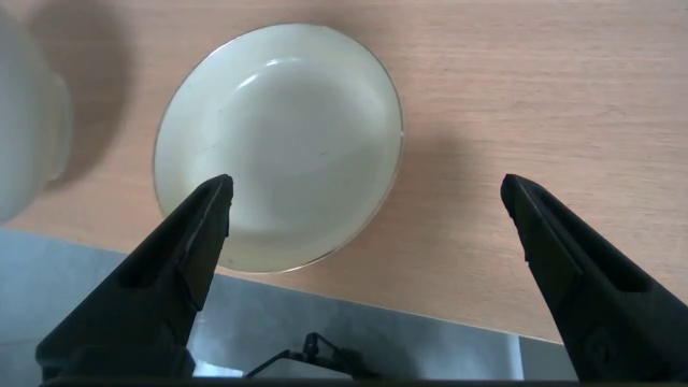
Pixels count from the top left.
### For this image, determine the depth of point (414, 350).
About 87.2 centimeters from the camera.

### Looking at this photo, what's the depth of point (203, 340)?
The camera is 100.3 centimeters from point (203, 340).

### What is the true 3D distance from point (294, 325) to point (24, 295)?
That's roughly 56.3 centimeters.

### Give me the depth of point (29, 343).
It's about 58.3 centimeters away.

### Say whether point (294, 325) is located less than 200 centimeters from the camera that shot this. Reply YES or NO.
YES

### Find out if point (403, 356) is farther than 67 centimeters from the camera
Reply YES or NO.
YES

